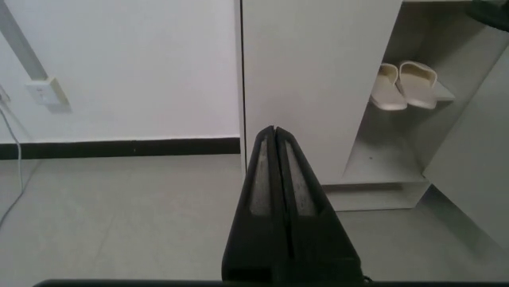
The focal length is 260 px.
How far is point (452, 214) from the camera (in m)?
0.717
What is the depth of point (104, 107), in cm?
74.5
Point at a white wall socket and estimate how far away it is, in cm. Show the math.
Pixel: (44, 90)
Edge pixels: (35, 99), (60, 87)
Size in the image = √((60 - 35)² + (99 - 87)²) = 28 px
True size ≈ 7.6 cm
Distance from the camera = focal length × true size / size in the image = 260 × 7.6 / 28 = 70.6 cm
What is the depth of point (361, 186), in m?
0.751
